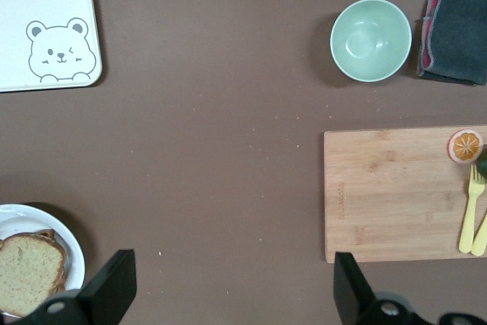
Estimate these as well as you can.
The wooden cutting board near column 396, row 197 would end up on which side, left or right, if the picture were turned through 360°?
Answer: Right
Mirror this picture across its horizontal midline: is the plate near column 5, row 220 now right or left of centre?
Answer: Left
